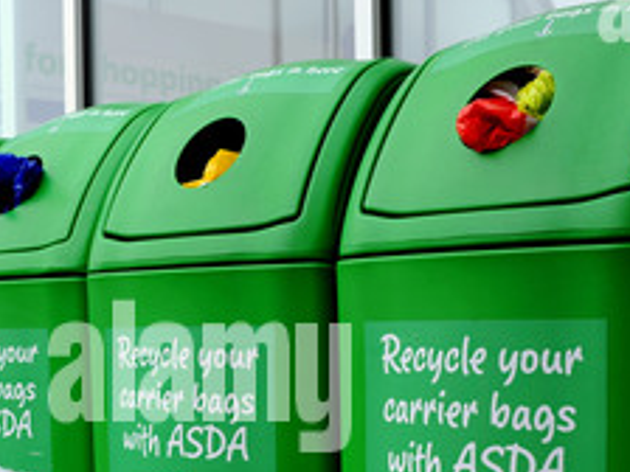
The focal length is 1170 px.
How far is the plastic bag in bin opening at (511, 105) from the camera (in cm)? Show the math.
Opposite edges: (465, 147), (548, 71)
Real size ≈ 20.0 cm
Size in the image = √((548 − 465)² + (147 − 71)²) = 113 px
Distance = focal length × real size / size in the image = 1170 × 20.0 / 113 = 207.1 cm
